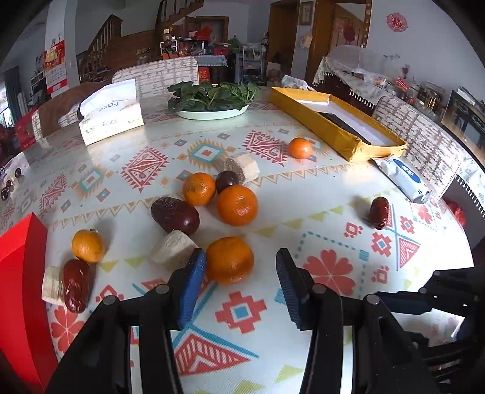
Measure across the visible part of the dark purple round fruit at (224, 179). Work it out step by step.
Actual span ≈ 2.3 cm
Endpoints: (215, 185), (236, 174)
Apparent span = √((236 - 215)² + (185 - 174)²) = 24 px
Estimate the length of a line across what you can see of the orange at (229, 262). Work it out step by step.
Actual span ≈ 3.4 cm
Endpoints: (229, 236), (229, 284)
Apparent span = 284 - 236 = 48 px
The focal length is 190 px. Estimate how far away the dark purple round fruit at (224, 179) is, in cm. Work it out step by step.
Distance from the camera = focal length · actual span / apparent span = 190 · 2.3 / 24 = 18.2 cm
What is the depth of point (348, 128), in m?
0.350
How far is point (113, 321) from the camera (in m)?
0.051
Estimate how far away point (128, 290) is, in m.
0.122
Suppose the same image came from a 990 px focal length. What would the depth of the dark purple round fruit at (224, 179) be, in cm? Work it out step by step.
Distance from the camera = focal length · actual span / apparent span = 990 · 2.3 / 24 = 94.9 cm
